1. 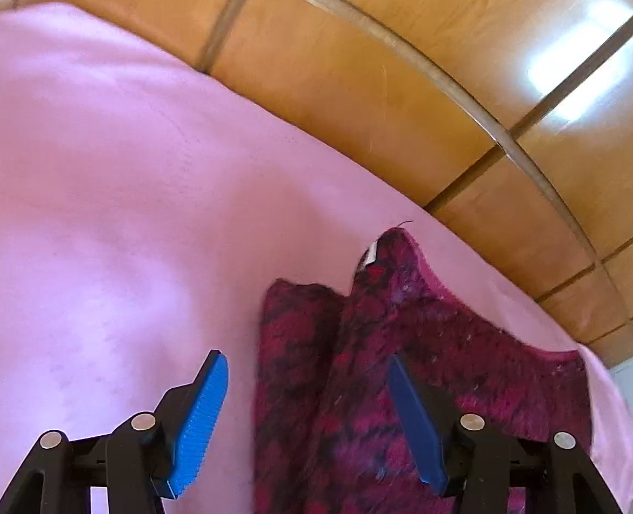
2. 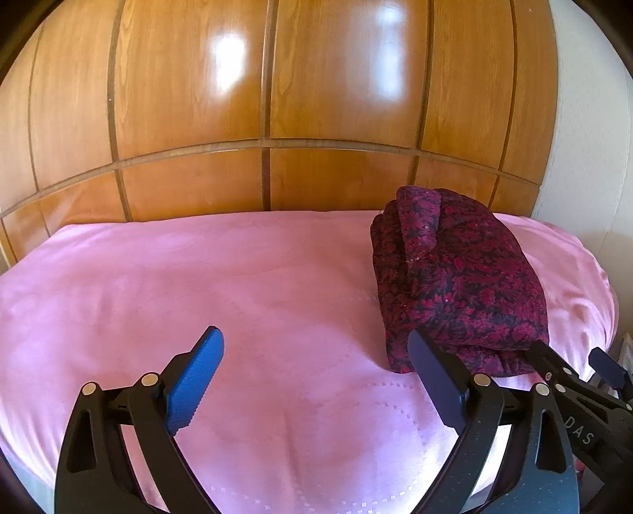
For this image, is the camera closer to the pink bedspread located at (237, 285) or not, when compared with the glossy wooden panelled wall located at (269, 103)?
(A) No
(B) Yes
B
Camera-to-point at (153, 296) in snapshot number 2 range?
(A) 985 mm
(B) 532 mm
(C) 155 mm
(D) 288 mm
D
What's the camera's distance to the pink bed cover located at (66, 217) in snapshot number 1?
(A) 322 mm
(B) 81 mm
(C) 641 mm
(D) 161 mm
D
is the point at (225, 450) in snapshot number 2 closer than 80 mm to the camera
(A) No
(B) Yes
A
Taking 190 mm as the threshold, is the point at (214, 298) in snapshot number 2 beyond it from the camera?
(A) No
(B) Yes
B
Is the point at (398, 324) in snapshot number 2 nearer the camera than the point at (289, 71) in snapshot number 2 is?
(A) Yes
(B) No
A
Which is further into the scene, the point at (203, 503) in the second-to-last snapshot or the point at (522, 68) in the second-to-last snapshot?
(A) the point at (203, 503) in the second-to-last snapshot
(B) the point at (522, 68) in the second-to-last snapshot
B
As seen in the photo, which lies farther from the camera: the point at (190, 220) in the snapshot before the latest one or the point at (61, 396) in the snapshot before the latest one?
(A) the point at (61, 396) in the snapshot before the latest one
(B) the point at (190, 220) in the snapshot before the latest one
B
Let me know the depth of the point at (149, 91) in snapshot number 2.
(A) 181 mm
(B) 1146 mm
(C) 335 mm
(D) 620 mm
C
